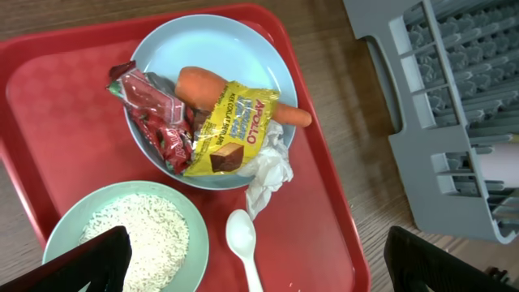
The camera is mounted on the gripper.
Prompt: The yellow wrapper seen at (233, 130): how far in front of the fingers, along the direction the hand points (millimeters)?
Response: Roughly 128 mm.

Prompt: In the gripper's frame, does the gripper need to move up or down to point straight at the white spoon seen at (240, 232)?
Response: For pointing at the white spoon seen at (240, 232), the required vertical shift in the end effector's frame is down.

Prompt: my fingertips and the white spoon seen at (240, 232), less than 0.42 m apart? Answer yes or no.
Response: yes

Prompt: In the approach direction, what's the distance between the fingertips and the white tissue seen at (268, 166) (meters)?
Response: 0.15 m more.

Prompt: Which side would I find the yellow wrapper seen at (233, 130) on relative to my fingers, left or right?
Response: From what I can see, left.

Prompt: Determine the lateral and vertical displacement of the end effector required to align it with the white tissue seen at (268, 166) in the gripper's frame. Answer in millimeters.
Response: Move the gripper 8 mm to the right and 55 mm down.

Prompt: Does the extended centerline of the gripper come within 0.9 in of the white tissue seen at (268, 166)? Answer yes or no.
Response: no

